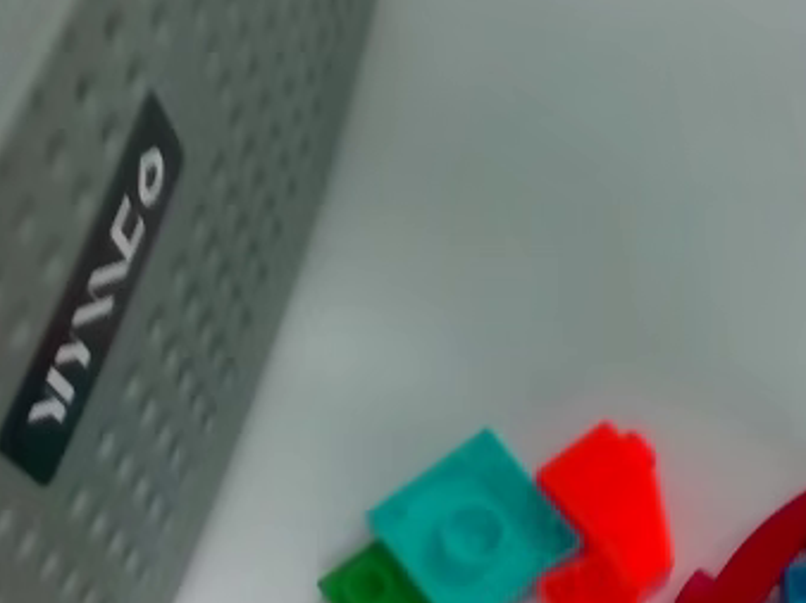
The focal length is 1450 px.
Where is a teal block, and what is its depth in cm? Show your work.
Position in the image: (470, 527)
Endpoints: (426, 473), (523, 594)
Apparent span = √((523 − 426)² + (594 − 473)²) = 155 px
True span ≈ 3.1 cm
Depth = focal length × true span / apparent span = 1450 × 3.1 / 155 = 29.0 cm
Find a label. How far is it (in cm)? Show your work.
Position in the image: (120, 237)
Endpoints: (20, 469), (171, 126)
Apparent span = √((171 − 20)² + (469 − 126)²) = 375 px
True span ≈ 5.7 cm
Depth = focal length × true span / apparent span = 1450 × 5.7 / 375 = 22.0 cm
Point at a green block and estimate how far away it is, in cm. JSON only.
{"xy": [370, 592], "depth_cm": 28.5}
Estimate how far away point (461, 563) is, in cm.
28.5
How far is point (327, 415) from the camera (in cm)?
30.8
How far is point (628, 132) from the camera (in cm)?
33.7
